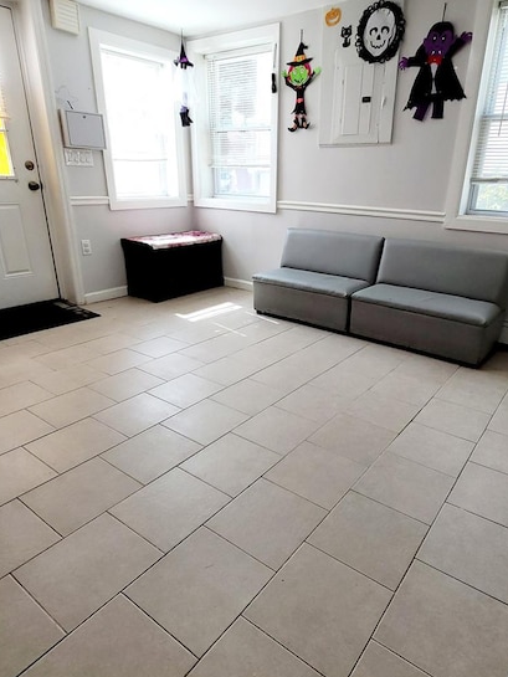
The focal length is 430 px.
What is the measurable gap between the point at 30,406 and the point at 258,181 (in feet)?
10.4

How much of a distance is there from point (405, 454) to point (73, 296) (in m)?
3.47

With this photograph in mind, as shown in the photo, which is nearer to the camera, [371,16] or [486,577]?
[486,577]

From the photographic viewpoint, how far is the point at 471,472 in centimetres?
187

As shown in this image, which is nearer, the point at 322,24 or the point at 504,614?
the point at 504,614

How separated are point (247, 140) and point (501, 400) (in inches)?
137

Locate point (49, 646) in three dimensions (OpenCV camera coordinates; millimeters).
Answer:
(-566, 863, 1237)

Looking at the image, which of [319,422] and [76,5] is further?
[76,5]

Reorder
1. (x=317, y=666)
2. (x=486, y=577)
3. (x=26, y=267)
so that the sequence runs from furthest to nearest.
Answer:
(x=26, y=267) > (x=486, y=577) > (x=317, y=666)

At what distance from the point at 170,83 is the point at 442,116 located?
9.28 ft

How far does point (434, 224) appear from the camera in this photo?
11.0 ft

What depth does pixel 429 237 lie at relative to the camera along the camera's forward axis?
339cm

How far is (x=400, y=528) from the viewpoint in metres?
1.59

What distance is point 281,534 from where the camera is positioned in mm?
1583

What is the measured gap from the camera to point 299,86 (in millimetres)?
3843

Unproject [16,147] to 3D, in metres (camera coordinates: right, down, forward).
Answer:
(-1.96, -1.59, 3.85)

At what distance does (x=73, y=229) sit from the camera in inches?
162

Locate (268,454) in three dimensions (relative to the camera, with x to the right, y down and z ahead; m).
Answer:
(0.08, 0.55, 2.04)

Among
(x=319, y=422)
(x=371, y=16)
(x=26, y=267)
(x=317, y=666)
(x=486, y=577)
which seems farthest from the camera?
(x=26, y=267)

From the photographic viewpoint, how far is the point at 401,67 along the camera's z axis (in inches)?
127

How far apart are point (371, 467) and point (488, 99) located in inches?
108

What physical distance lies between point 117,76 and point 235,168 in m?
1.34

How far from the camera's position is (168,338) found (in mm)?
3471
